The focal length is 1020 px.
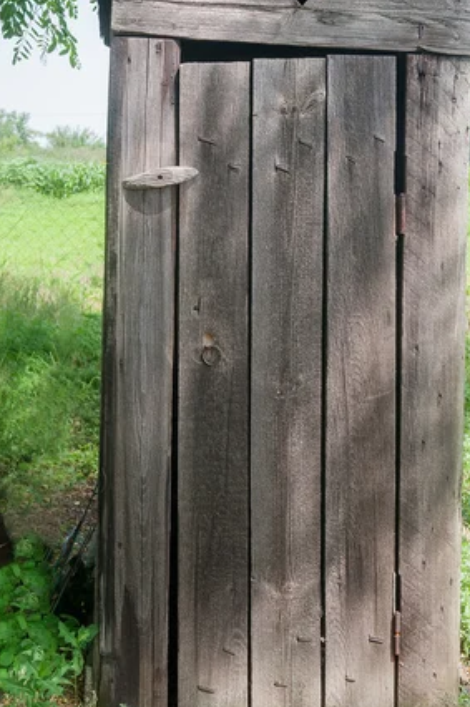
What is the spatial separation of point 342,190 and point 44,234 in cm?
1270

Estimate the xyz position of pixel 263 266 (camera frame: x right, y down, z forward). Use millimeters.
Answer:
(97, -300, 3497)

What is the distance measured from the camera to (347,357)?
3543mm

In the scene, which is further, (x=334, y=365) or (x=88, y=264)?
(x=88, y=264)

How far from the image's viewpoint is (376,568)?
364 cm

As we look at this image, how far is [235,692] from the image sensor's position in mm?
3680

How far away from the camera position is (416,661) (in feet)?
12.1

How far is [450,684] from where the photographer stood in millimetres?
3764

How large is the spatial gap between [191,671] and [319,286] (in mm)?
1436

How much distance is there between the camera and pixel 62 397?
731cm

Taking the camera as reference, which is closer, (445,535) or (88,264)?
(445,535)

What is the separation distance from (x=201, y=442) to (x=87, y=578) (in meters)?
1.07

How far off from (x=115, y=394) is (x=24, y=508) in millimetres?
2489

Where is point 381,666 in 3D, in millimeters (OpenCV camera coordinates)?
(523, 1119, 3694)

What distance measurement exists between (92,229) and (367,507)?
1307 cm

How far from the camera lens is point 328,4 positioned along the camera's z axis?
3.43m

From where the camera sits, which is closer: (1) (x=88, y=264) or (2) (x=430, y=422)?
(2) (x=430, y=422)

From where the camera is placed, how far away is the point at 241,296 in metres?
3.51

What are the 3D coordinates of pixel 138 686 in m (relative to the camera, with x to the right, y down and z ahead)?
(-0.34, 1.18, 3.66)

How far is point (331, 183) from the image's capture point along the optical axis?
3471 millimetres

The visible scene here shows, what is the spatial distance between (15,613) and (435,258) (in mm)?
2127
